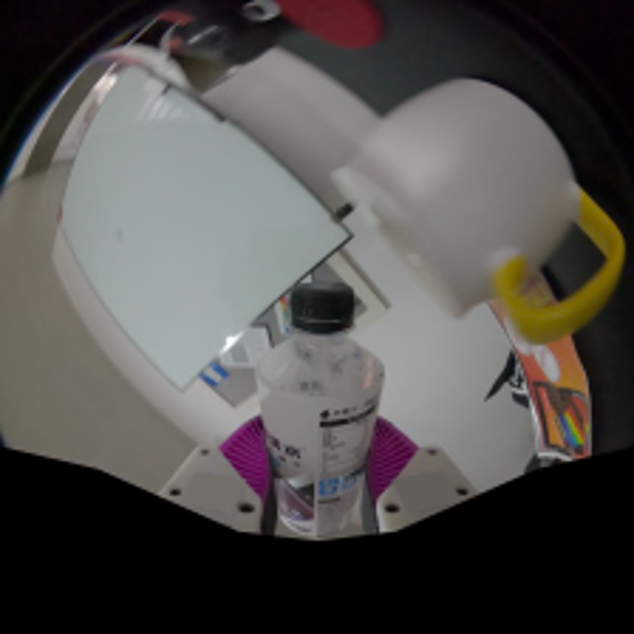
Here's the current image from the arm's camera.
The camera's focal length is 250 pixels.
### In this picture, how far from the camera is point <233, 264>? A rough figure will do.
56 cm.

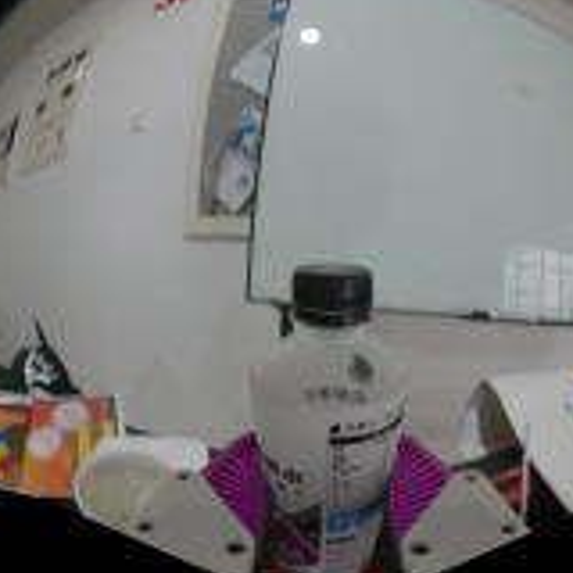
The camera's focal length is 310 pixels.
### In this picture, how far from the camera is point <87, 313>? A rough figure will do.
118 cm.

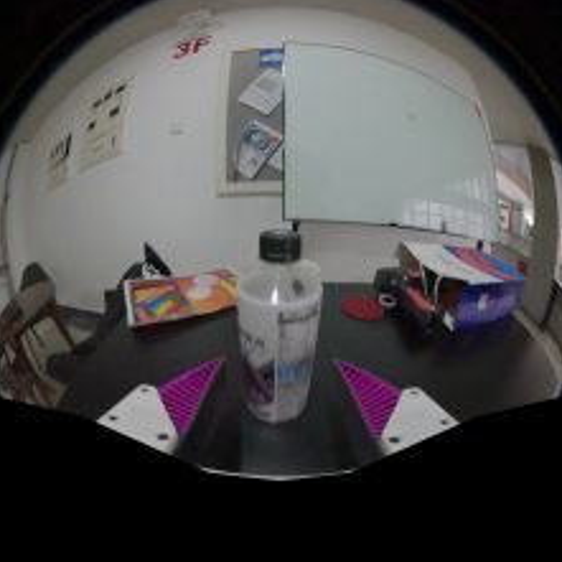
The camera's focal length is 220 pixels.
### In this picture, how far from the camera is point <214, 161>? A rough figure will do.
105 cm.

